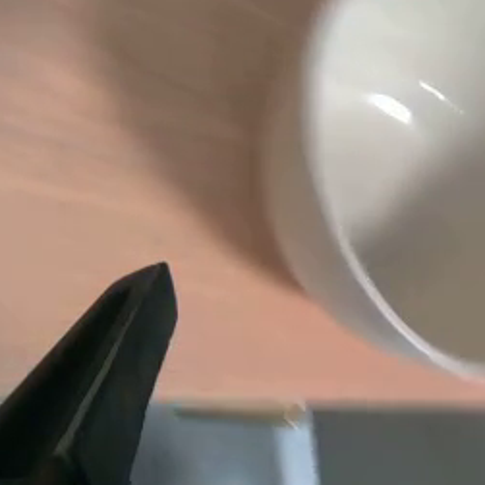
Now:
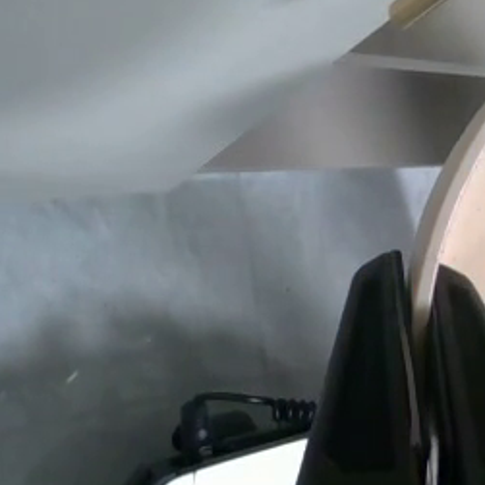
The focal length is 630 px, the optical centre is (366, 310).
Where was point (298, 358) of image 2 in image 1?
out of view
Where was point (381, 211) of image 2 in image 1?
hidden
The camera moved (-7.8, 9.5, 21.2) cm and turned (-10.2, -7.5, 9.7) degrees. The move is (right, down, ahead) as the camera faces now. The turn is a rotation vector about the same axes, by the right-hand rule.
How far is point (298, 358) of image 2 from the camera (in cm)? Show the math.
In image 1: out of view, so can't triangulate
Estimated depth ≈ 81.7 cm
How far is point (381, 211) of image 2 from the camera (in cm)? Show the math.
In image 1: hidden, so can't triangulate
Estimated depth ≈ 86.9 cm
